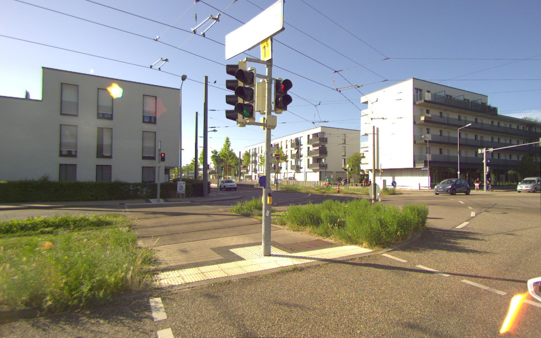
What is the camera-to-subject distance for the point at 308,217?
7939 mm

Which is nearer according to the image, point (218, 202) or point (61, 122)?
point (218, 202)

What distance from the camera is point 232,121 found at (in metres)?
5.13

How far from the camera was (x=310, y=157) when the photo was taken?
2675 inches

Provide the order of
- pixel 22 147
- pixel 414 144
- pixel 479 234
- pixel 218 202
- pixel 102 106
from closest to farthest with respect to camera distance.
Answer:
pixel 479 234
pixel 218 202
pixel 22 147
pixel 102 106
pixel 414 144

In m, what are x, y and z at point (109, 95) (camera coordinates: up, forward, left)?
(5.75, 22.02, 12.98)

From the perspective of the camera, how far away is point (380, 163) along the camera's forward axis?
47571 mm

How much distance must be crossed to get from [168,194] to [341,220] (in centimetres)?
1683

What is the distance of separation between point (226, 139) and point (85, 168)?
34731 mm

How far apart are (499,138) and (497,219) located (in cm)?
5863

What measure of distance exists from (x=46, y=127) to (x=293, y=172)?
59.9m

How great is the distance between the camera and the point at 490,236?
21.7 feet

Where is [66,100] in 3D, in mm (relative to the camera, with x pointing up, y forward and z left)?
(5065, 20619, 15289)

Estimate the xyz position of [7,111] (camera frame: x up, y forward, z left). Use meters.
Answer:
(3.84, 18.80, 17.98)

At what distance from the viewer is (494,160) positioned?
5297cm

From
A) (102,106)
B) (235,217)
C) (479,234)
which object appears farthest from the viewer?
(102,106)

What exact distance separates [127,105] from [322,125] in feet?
161

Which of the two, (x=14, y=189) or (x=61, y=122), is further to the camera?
(x=61, y=122)

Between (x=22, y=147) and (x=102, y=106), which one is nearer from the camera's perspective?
(x=22, y=147)

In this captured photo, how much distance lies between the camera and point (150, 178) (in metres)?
23.5

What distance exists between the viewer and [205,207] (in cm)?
1316

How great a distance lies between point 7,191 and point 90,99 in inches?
330

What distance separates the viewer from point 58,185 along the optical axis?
670 inches
